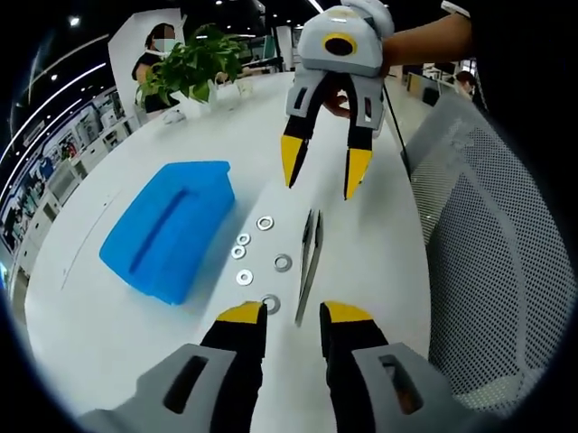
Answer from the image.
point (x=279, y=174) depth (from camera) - 27.0 cm.
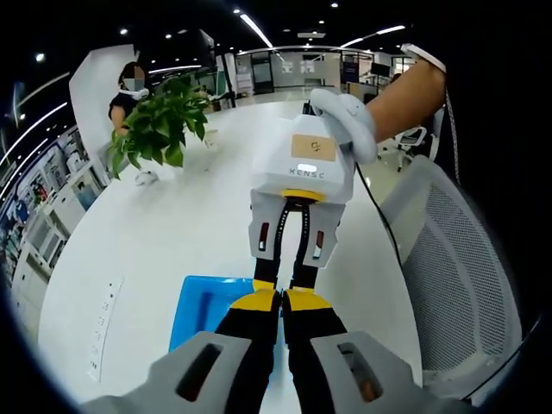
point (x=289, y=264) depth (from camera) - 29.9 cm.
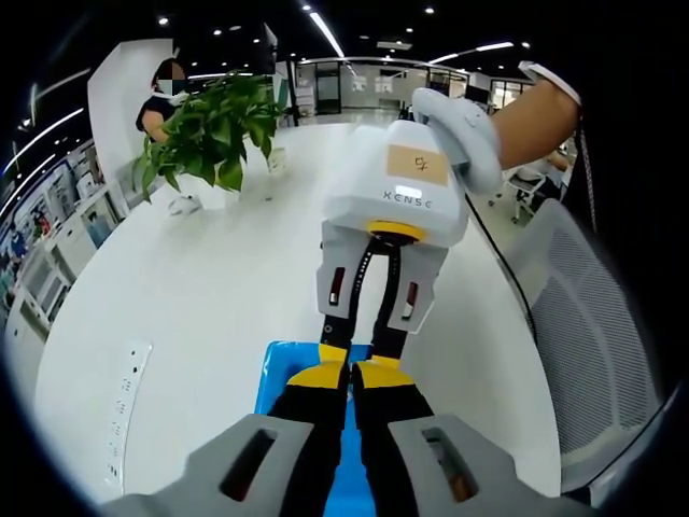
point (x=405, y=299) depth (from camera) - 15.5 cm.
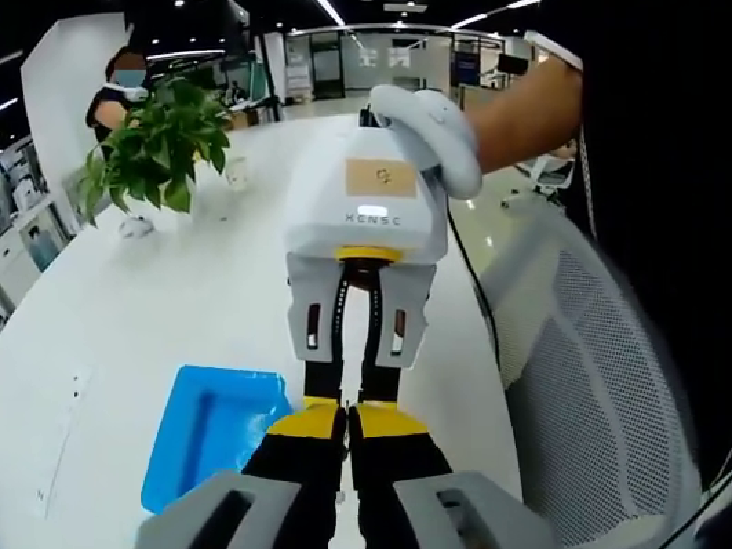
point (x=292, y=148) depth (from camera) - 99.3 cm.
